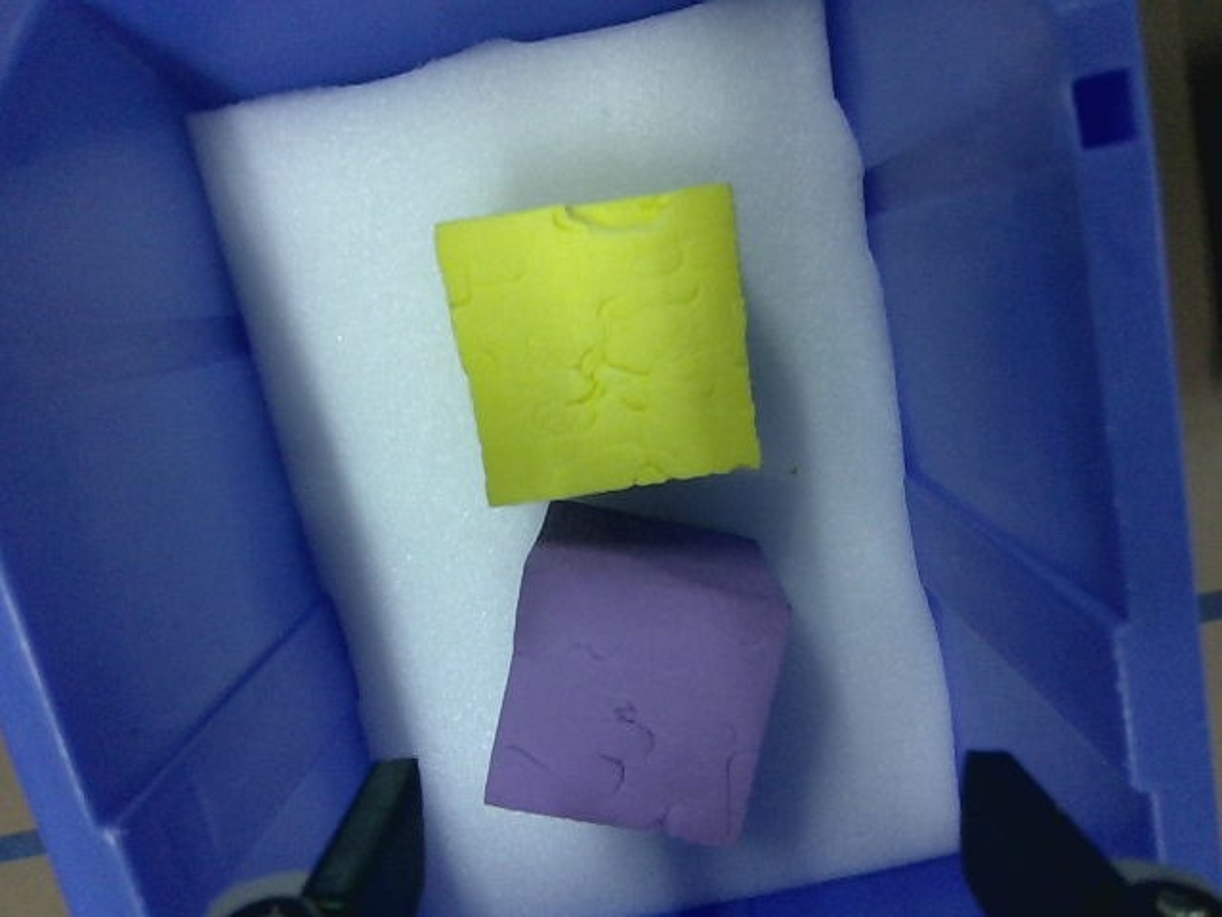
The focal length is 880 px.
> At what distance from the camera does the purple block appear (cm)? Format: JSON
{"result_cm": 19.7}
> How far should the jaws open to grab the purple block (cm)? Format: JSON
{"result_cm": 5.9}
